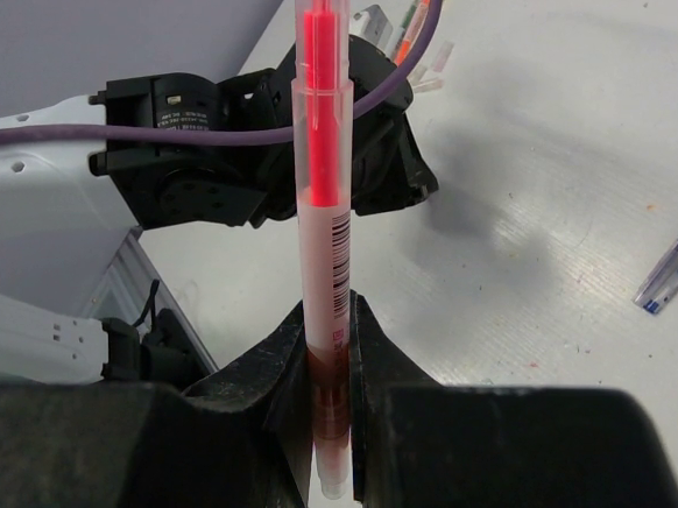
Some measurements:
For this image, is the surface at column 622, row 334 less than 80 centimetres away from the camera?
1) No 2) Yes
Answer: 2) Yes
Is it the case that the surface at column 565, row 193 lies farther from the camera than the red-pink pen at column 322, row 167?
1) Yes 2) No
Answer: 1) Yes
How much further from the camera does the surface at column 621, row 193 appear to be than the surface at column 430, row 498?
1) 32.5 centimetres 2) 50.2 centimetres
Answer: 1) 32.5 centimetres
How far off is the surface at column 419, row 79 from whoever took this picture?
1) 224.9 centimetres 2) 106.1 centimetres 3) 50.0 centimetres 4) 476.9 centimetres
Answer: 3) 50.0 centimetres
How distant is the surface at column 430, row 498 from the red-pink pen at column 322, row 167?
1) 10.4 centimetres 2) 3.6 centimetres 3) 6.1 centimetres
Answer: 3) 6.1 centimetres
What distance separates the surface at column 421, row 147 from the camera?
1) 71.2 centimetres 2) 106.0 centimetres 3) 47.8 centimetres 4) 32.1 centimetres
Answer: 3) 47.8 centimetres
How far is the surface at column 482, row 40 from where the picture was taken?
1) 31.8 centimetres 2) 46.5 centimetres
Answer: 2) 46.5 centimetres
